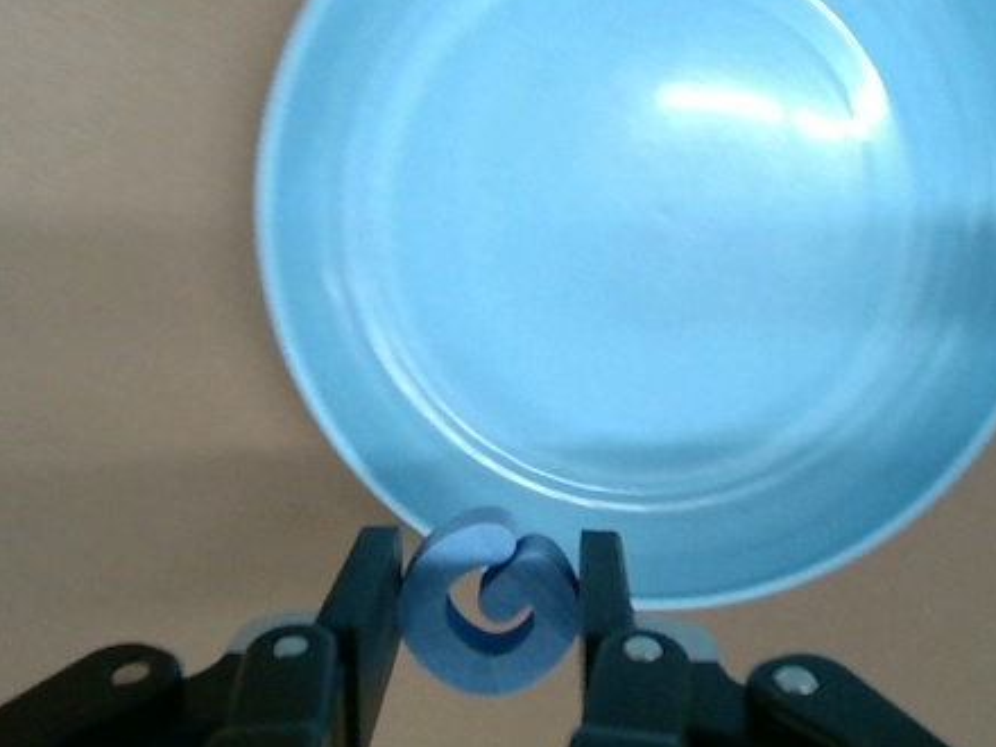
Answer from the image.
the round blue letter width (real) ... 31 mm
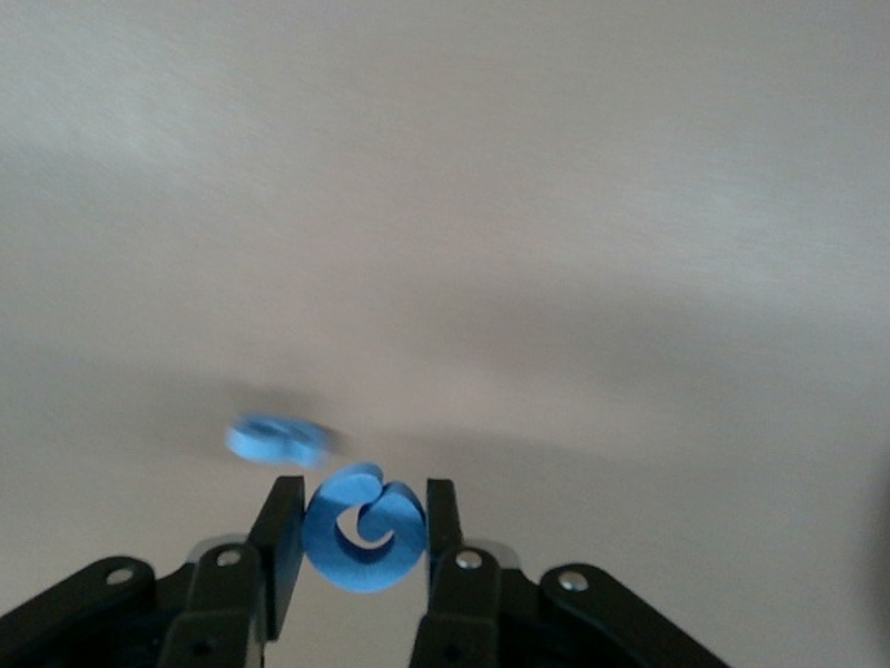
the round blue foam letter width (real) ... 31 mm
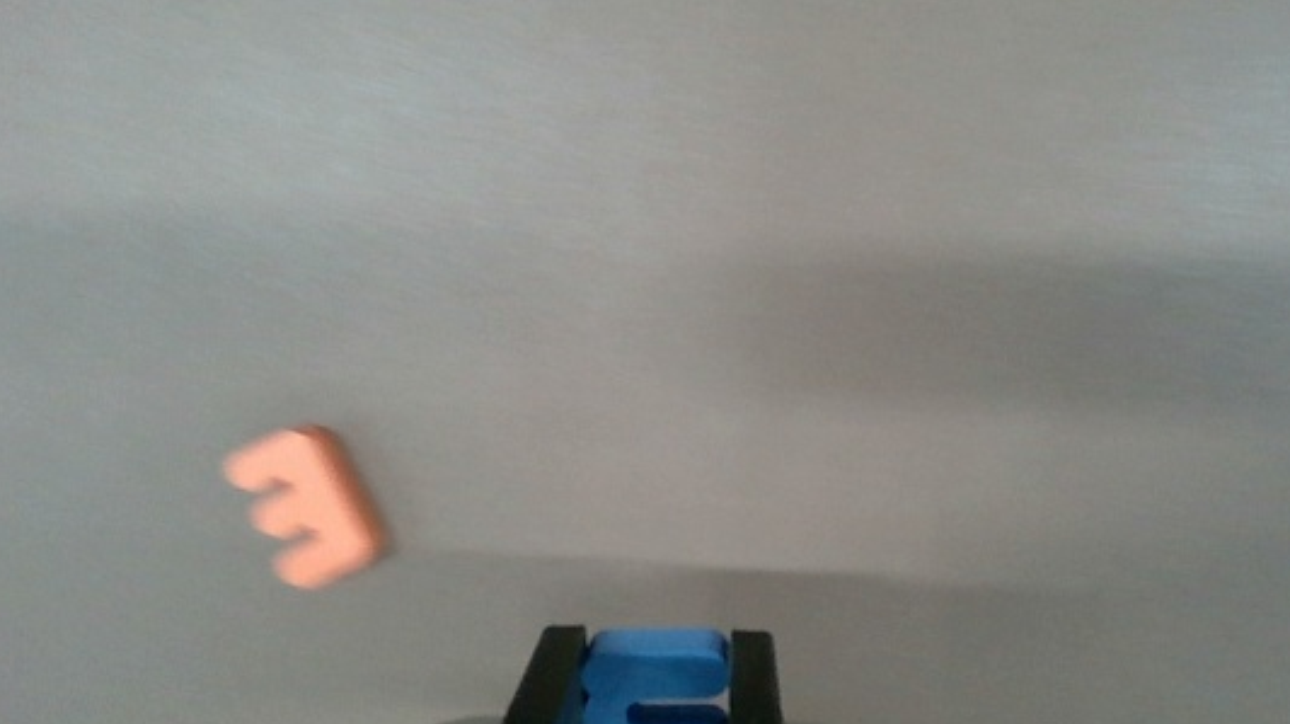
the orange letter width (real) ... 24 mm
